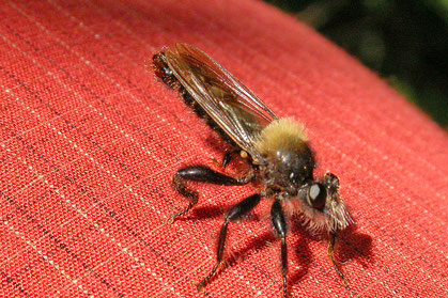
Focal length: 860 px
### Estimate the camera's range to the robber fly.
Looking through the camera, the robber fly is about 6.9cm away.

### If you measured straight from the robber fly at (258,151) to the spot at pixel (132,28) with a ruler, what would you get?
Going straight from the robber fly at (258,151) to the spot at pixel (132,28) covers 1.9cm.

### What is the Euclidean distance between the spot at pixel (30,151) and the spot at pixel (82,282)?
From the spot at pixel (30,151) to the spot at pixel (82,282) it is 1.2cm.

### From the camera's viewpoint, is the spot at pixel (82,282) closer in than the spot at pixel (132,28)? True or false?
true

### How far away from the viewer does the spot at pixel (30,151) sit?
Along the camera's viewing axis, the spot at pixel (30,151) is 6.3cm out.

